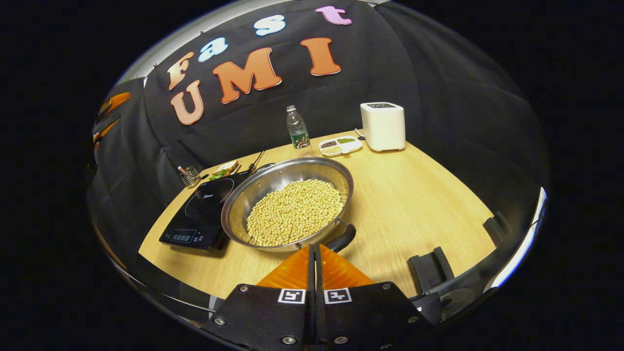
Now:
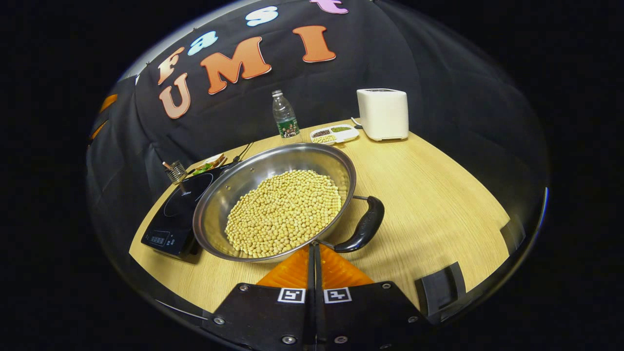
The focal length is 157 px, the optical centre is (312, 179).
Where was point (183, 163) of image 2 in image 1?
[196, 167]
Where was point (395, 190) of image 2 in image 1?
[390, 193]
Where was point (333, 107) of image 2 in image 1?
[339, 118]
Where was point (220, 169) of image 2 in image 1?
[238, 175]
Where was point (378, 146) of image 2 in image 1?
[378, 156]
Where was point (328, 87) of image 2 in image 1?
[334, 100]
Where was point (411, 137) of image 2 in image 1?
[407, 147]
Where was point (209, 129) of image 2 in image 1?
[222, 137]
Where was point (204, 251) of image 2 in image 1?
[231, 246]
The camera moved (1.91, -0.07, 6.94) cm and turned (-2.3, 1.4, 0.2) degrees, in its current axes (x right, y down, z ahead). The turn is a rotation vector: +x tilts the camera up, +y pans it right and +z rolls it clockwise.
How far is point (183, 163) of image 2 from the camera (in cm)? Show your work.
In image 1: (196, 167)
Lens distortion: too large to triangulate
Depth by eye ≈ 82.2 cm
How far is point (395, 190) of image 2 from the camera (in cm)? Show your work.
In image 1: (390, 193)
Lens distortion: too large to triangulate
Depth by eye ≈ 24.5 cm
